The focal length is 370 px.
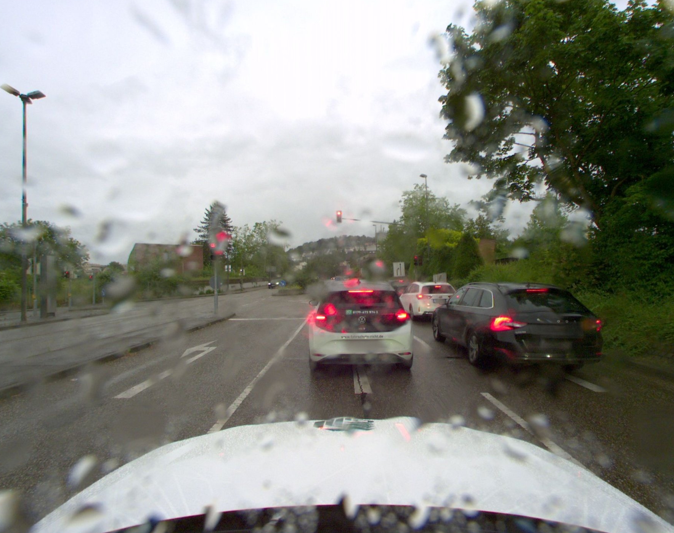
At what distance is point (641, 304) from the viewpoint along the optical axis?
25.3 ft

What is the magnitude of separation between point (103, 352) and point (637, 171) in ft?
43.6

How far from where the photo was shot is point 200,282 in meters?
45.7

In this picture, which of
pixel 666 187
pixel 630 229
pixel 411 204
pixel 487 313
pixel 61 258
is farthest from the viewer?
pixel 61 258

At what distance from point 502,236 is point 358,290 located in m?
78.9

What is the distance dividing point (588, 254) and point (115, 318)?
756 inches

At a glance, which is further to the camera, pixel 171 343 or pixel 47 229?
pixel 47 229

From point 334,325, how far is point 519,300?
284cm

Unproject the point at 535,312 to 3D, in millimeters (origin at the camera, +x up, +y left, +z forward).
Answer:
(-682, -2952, 5478)

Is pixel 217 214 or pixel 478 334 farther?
pixel 217 214

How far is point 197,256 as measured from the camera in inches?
3143

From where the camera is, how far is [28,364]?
6.37 m

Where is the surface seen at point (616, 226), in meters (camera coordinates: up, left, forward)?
(1.01, -7.16, 9.48)

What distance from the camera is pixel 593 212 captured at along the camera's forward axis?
10.9m

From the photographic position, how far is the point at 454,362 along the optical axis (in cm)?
660

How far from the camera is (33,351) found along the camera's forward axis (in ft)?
28.2

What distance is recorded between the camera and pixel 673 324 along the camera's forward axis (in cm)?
662

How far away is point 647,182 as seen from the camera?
8.84m

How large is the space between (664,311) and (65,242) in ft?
289

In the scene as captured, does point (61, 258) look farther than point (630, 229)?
Yes

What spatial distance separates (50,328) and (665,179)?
19.5 m

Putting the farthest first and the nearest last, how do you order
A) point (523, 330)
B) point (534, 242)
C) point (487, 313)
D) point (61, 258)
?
point (61, 258) > point (534, 242) > point (487, 313) > point (523, 330)

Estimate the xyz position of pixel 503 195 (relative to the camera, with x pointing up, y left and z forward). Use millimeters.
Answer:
(2802, -6705, 15043)
